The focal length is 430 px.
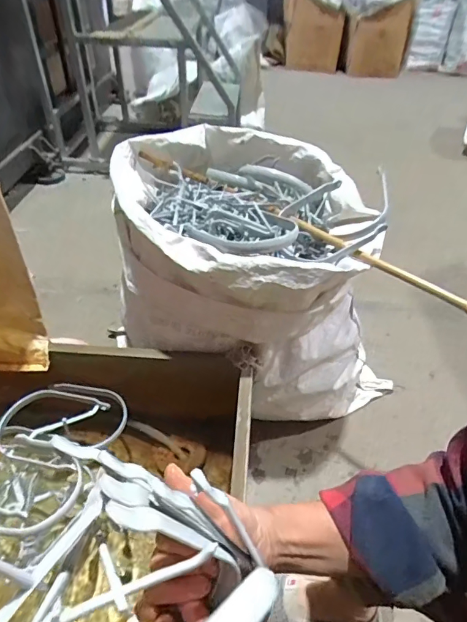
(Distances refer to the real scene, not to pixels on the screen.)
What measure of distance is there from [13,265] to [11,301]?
0.221 ft

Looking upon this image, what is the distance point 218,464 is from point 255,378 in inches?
7.65

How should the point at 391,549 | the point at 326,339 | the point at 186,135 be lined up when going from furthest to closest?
1. the point at 186,135
2. the point at 326,339
3. the point at 391,549

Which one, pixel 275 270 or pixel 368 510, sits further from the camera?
pixel 275 270

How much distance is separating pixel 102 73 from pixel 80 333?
5.926 feet

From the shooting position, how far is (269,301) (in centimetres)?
69.6

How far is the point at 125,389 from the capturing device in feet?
2.841

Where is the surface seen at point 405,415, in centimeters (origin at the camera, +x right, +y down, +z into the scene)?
(42.7, 26.0, 105.8)

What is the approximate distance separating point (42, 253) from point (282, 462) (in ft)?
4.107

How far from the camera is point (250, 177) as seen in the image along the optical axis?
0.837 m

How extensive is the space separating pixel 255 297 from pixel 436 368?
72.7 centimetres

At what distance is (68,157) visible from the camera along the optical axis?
80.05 inches

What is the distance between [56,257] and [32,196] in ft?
0.815

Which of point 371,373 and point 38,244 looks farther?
point 38,244

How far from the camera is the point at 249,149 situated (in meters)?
0.984

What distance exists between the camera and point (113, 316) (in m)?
1.271

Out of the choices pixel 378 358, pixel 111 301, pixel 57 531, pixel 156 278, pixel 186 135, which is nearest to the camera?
pixel 57 531

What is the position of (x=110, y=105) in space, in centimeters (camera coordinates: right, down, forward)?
(-71.3, -118.7, 253.8)

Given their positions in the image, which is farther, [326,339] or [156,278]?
[326,339]

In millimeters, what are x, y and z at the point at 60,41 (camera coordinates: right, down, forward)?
(-752, -1176, 1924)

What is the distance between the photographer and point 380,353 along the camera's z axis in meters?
1.179

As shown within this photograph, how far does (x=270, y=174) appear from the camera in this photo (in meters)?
0.820

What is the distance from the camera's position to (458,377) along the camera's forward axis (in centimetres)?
114.2
